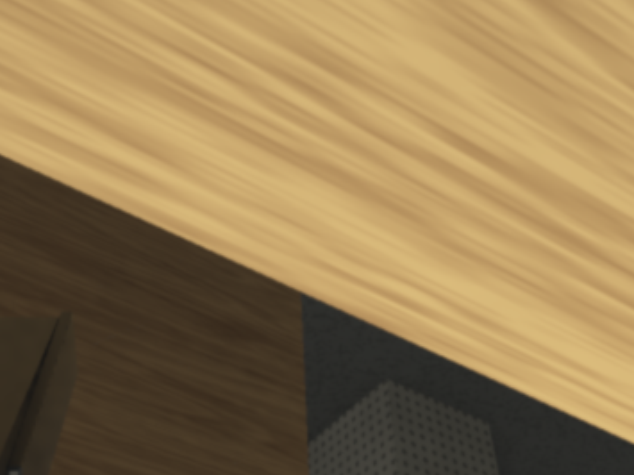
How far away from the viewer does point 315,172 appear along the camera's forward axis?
0.32 meters

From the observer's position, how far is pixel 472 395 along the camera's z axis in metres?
1.88

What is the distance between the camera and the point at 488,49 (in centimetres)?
29.4

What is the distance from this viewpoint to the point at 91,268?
2.238 feet

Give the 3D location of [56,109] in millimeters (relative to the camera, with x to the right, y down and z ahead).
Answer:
(-77, -38, 302)

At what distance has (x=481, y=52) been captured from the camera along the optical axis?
0.29 metres

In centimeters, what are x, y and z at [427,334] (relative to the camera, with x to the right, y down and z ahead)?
(4.0, 3.5, 38.2)

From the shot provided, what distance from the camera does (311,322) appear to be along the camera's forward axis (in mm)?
1724

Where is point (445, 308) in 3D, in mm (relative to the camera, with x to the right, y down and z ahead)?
(45, 25, 372)

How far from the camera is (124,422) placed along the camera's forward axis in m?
0.62

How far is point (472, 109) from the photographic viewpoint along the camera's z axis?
1.015 feet

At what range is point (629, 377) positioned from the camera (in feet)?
1.33
